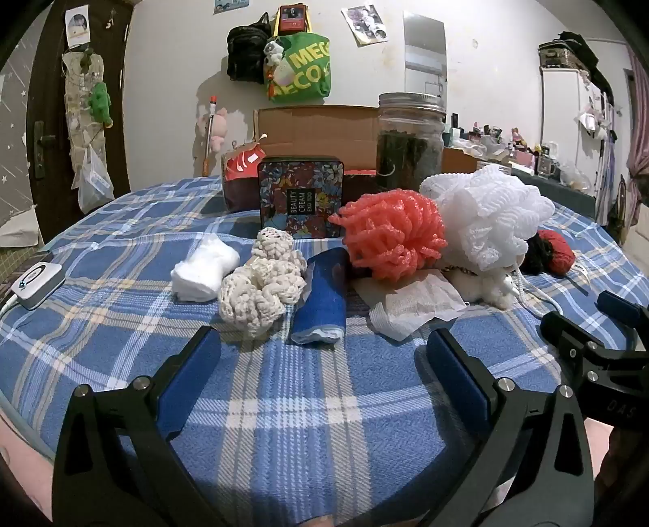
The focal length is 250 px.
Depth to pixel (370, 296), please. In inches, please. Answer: 5.4
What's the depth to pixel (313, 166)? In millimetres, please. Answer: 185
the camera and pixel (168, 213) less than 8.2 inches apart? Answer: no
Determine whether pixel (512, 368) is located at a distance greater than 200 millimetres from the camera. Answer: no
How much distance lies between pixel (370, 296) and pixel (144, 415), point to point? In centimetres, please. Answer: 12.1
